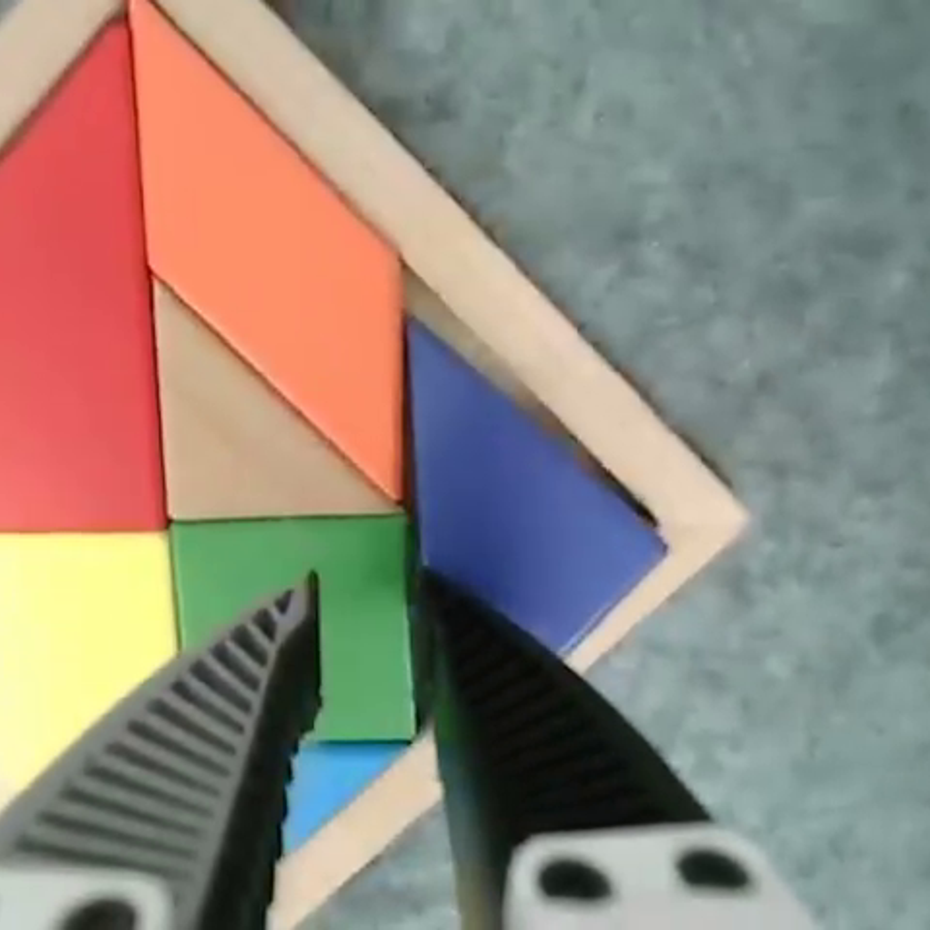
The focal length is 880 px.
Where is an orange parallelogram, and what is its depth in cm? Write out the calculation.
Location: (270, 254)
Opposite edges: (202, 316), (330, 186)
Size in the image = √((330 − 202)² + (316 − 186)²) = 182 px
Physical size ≈ 2.3 cm
Distance = focal length × physical size ÷ size in the image = 880 × 2.3 ÷ 182 = 11.1 cm
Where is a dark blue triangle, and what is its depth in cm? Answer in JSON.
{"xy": [520, 495], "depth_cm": 11.9}
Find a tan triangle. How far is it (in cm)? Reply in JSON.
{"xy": [239, 436], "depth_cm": 11.6}
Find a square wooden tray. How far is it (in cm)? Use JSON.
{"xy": [568, 357], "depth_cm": 11.3}
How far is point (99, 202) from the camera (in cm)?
10.6
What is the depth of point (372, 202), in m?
0.107
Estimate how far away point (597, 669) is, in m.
0.133
